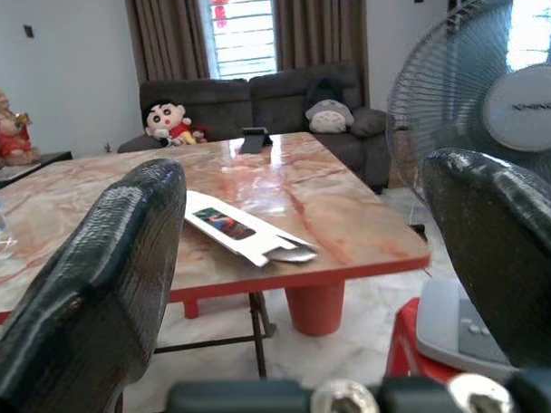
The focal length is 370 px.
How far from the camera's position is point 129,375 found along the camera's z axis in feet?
0.219

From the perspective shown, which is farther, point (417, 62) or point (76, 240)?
point (417, 62)

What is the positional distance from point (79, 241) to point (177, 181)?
31 millimetres

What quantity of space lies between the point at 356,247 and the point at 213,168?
1.752 feet

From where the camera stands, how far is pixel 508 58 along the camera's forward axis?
406 millimetres

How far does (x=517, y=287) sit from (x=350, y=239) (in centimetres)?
45.5

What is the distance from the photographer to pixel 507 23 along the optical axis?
1.299 feet

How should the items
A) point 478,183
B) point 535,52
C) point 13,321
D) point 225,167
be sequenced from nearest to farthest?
point 13,321 → point 478,183 → point 535,52 → point 225,167

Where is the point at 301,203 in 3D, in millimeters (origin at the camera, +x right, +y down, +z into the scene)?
(46, -5, 657)

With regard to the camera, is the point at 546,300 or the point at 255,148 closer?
the point at 546,300

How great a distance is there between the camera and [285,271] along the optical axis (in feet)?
1.461

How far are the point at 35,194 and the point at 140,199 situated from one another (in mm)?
973

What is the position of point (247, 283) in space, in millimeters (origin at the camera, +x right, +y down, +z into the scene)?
(-33, 90, 433)

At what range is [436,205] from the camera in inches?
3.72

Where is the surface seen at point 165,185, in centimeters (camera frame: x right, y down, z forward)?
(-2.4, -0.5, 7.9)

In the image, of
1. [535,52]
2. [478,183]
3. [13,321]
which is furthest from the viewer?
[535,52]

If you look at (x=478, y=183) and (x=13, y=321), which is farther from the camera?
(x=478, y=183)

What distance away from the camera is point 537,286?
2.40 inches

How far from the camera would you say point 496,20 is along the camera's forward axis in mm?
396

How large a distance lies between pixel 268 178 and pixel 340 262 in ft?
1.260

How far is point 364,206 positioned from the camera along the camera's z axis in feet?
2.046

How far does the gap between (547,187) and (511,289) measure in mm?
20

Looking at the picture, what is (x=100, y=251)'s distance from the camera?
5.8cm
